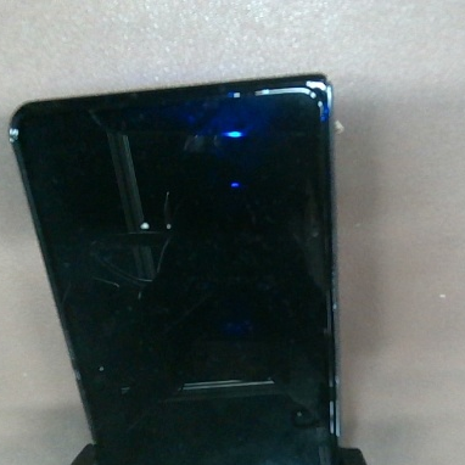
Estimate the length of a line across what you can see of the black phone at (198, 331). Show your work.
Actual size ≈ 6.9 cm
Edge pixels: (66, 335), (335, 328)
Size in the image = √((335 − 66)² + (335 − 328)²) = 269 px
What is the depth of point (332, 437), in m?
0.134
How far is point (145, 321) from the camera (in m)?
0.120
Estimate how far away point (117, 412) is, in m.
0.131
